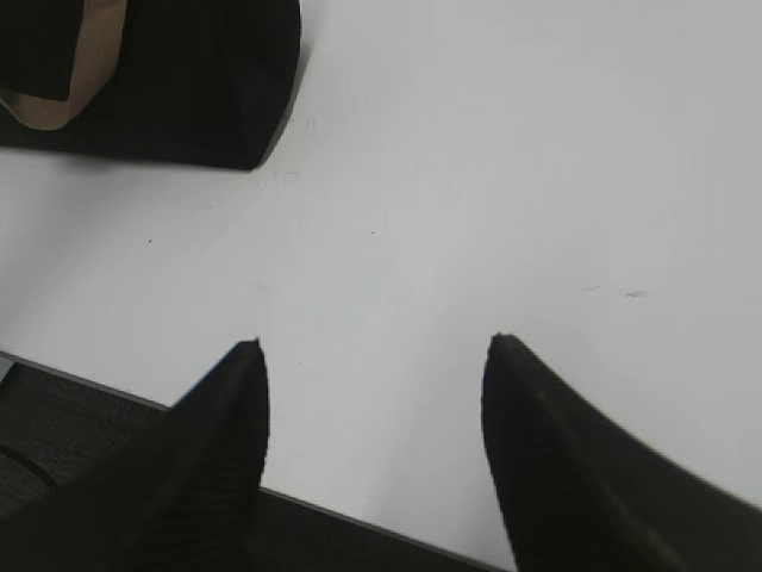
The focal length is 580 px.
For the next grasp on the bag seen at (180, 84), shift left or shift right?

left

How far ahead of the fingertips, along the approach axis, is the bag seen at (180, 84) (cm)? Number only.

30.7

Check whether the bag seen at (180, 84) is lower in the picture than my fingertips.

no

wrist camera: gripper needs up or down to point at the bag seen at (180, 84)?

up

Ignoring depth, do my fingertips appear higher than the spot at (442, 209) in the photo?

no

